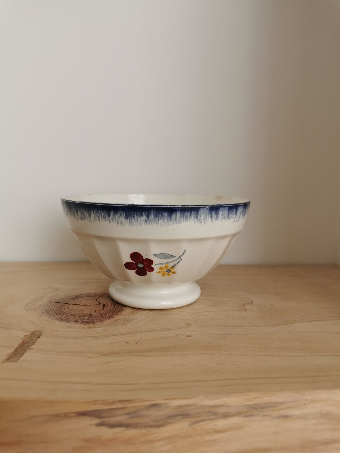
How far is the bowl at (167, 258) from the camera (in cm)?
29.9
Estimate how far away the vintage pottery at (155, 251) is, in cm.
29.9
